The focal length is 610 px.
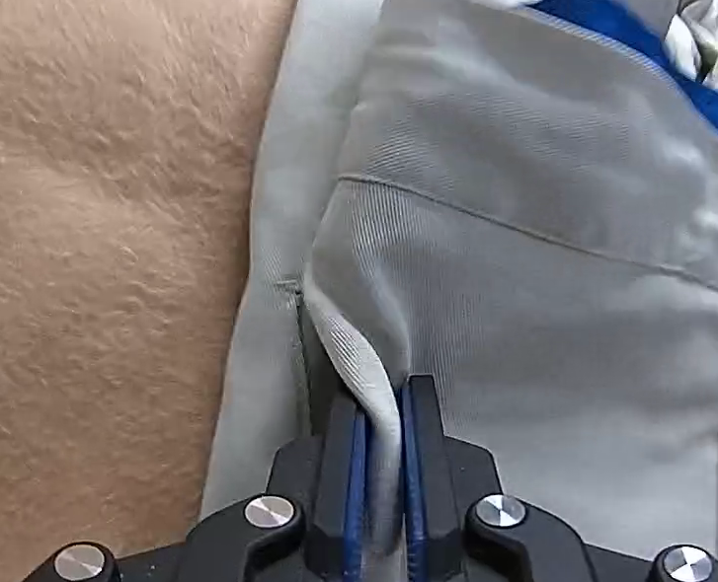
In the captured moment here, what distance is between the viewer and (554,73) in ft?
0.423

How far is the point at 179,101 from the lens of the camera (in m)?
0.150

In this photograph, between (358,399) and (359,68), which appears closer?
(358,399)

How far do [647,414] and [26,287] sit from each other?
15.8 centimetres

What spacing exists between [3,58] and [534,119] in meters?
0.135

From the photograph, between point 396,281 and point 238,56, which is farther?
point 238,56

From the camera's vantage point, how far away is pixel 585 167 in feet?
0.431

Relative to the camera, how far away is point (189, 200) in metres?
0.146

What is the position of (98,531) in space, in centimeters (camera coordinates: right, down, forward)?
(-5.8, 5.5, 12.0)

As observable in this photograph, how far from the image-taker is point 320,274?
0.123 metres

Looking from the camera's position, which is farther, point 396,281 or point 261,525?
point 396,281

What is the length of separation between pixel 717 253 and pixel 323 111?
11.5 cm

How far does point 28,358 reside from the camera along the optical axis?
122 millimetres

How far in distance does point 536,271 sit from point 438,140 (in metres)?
0.037

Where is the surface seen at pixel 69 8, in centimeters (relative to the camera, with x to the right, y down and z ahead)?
(-8.1, -7.6, 14.1)

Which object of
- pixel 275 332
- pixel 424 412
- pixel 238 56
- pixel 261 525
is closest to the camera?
pixel 261 525

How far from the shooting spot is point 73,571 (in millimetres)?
65

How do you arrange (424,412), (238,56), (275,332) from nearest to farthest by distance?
(424,412)
(275,332)
(238,56)

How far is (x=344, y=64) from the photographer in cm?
14.9

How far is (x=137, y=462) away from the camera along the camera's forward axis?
0.127 metres

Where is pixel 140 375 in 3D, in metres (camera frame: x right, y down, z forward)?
(-0.050, 0.020, 0.132)

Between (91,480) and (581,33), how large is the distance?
0.153 meters
